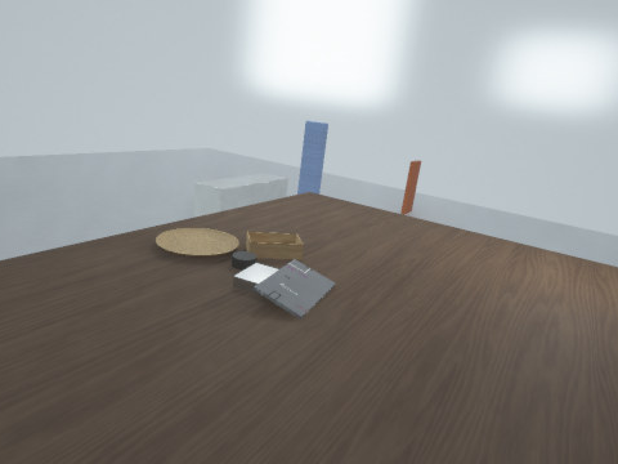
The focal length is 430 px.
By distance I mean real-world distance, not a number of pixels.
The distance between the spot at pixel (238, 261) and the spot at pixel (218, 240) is 15.5cm.
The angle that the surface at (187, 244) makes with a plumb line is 90°.
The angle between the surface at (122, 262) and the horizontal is 0°.
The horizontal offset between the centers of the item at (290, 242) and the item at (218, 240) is 15.8cm.
